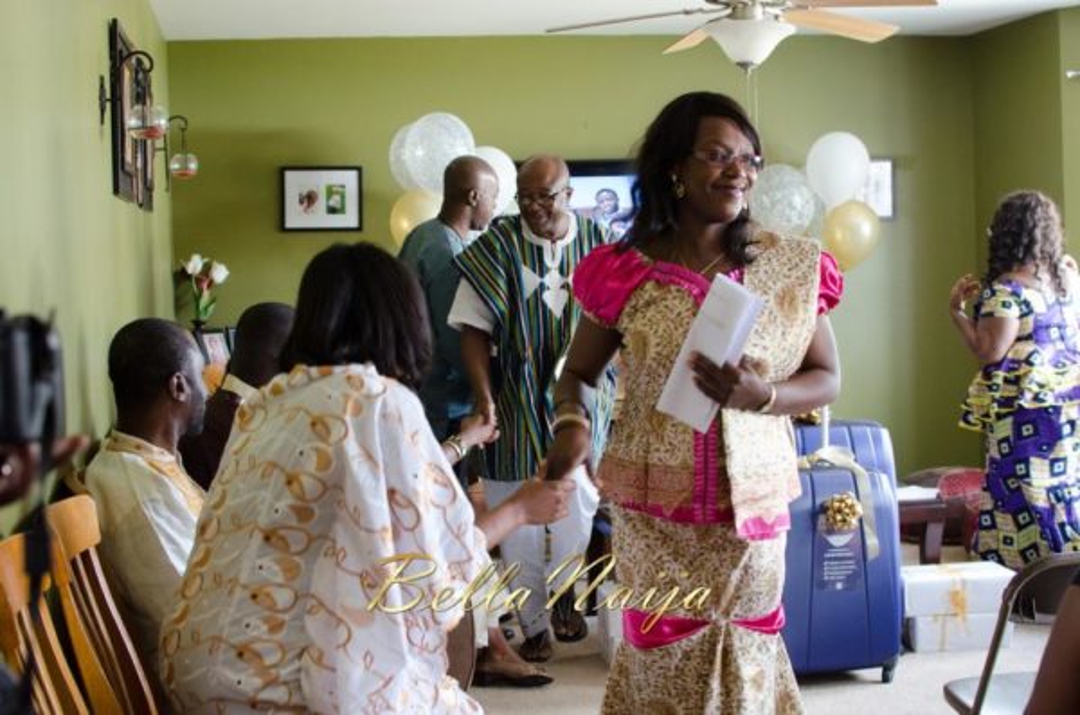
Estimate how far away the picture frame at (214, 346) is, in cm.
599.2
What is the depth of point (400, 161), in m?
6.379
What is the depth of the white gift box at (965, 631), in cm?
405.9
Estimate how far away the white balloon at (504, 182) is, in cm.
627.7
